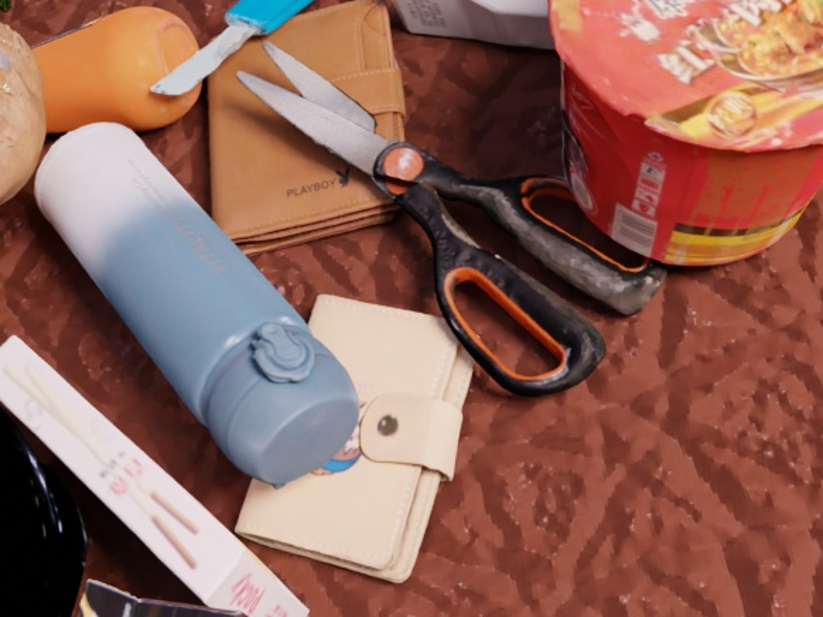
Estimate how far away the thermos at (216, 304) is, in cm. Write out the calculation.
Opposite edges: (63, 135), (324, 465)
Real size parallel to the image plane: about 19.4 cm
Size in pixels = sqrt((324 - 63)^2 + (465 - 135)^2) = 421 px
Focal length: about 1300 px
Depth = focal length * real size / size in pixels = 1300 * 19.4 / 421 = 59.9 cm
